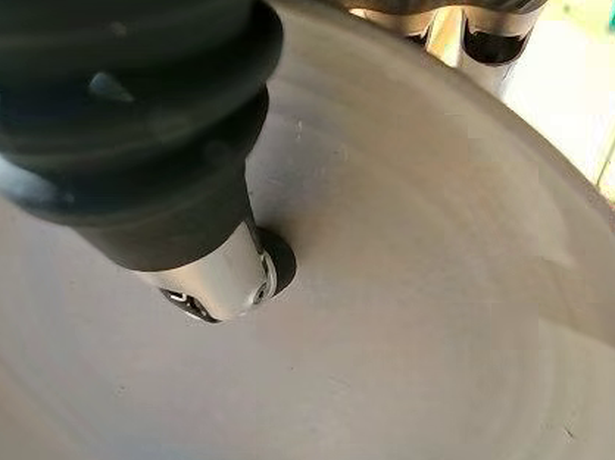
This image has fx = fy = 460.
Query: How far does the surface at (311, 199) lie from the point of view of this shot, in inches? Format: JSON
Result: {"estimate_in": 4.6}
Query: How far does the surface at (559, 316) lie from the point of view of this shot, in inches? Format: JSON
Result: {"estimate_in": 4.7}
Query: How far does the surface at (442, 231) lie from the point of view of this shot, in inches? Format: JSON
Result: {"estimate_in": 4.5}
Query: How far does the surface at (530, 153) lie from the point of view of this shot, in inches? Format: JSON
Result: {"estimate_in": 3.8}
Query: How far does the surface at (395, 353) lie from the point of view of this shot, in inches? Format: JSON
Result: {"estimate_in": 5.5}
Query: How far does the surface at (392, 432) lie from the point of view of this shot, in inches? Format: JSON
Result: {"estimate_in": 6.1}
